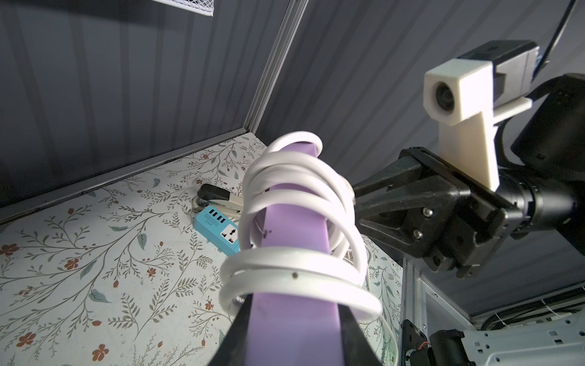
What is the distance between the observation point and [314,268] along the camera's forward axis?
71mm

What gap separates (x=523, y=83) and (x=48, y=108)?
0.52m

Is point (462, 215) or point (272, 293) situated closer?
point (272, 293)

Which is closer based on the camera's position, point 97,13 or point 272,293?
point 272,293

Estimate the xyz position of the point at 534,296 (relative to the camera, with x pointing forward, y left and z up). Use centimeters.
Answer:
(57.6, -68.3, -29.9)

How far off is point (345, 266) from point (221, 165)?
0.56 meters

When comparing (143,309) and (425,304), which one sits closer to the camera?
(143,309)

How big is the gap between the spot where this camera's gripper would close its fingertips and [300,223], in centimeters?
3.3

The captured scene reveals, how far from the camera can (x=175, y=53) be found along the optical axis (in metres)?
0.40

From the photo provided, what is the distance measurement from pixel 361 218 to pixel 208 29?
1.546 feet

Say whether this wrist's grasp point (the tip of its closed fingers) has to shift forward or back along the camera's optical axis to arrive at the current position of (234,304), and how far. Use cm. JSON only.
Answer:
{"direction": "back", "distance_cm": 1.7}

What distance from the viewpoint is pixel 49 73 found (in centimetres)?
27.8

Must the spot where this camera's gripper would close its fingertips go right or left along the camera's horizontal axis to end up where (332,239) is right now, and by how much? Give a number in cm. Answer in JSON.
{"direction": "right", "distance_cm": 2.2}

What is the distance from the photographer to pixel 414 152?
18.6cm

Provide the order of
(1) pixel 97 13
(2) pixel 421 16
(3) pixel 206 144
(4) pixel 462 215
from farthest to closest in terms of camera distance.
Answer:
(3) pixel 206 144 → (2) pixel 421 16 → (1) pixel 97 13 → (4) pixel 462 215

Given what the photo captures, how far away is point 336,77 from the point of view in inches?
23.64

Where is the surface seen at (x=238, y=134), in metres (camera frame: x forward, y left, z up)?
(0.740, 0.193, 0.164)

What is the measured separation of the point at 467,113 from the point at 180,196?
504 millimetres

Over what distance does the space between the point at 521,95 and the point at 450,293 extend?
0.80 m

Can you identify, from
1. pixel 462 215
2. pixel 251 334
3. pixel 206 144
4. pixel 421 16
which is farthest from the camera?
pixel 206 144

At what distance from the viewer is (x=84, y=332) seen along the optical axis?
0.28 m

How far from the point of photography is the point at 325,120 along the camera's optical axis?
2.172 feet

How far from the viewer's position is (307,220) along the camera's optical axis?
0.10 m

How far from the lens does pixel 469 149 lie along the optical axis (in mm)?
143

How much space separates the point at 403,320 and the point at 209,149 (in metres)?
0.70

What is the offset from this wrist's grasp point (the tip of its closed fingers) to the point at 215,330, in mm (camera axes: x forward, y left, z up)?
(251, 130, -184)

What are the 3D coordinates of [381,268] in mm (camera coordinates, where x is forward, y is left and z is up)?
(637, -278, -249)
